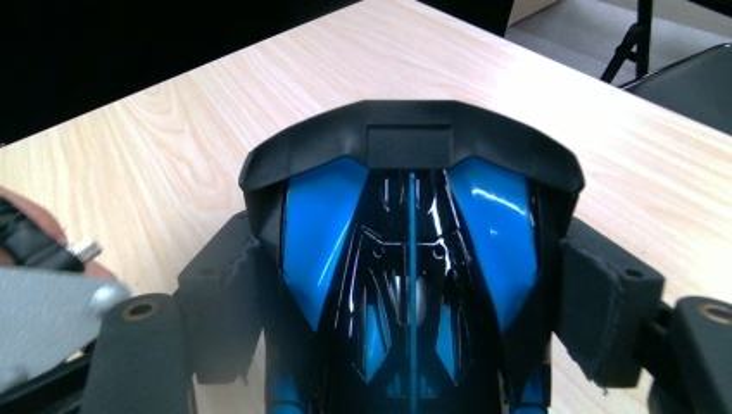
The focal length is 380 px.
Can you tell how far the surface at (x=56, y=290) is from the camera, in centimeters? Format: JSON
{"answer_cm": 8}
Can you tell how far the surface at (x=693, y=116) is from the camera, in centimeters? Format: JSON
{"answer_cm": 65}
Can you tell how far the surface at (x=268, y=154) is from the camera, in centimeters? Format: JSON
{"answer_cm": 8}
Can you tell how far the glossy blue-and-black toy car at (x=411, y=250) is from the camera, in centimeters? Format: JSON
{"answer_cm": 8}
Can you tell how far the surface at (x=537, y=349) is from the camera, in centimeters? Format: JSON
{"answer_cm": 7}
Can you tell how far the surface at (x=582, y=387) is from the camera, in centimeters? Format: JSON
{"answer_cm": 19}
